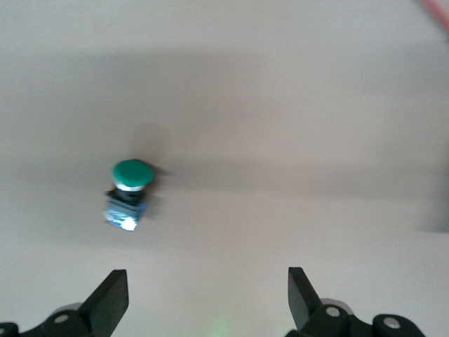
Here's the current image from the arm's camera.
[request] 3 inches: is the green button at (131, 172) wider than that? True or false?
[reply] False.
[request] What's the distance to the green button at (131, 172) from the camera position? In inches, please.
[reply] 11.0 inches.
